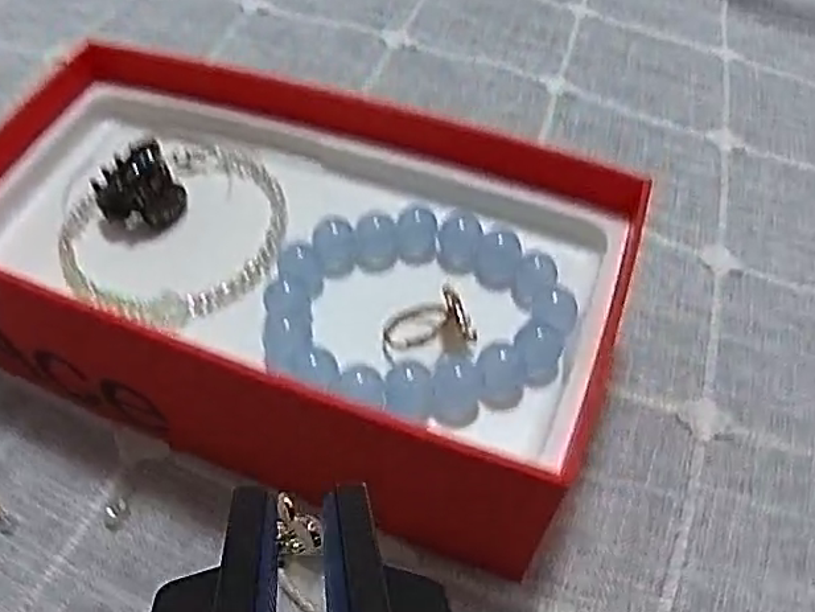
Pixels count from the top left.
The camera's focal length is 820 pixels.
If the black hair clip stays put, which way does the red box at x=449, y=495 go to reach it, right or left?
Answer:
left
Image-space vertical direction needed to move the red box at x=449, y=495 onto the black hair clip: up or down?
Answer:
up
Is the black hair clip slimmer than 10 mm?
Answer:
nope
